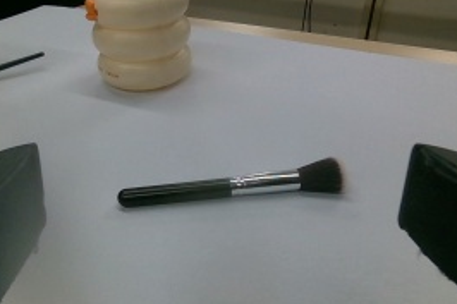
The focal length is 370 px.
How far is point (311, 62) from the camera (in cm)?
42.5
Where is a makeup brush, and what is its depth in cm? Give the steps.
Position in the image: (316, 177)
Edge pixels: (122, 190), (341, 175)
Apparent size = sqrt((341 - 122)^2 + (190 - 175)^2) = 220 px
True size: about 14.3 cm
Distance = focal length * true size / apparent size = 370 * 14.3 / 220 = 24.1 cm
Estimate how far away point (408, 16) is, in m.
1.369
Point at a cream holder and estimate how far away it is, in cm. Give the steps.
Position in the image: (134, 4)
Edge pixels: (93, 33), (188, 33)
Apparent size = 188 - 93 = 95 px
True size: about 9.4 cm
Distance = focal length * true size / apparent size = 370 * 9.4 / 95 = 36.6 cm
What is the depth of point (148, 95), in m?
0.380
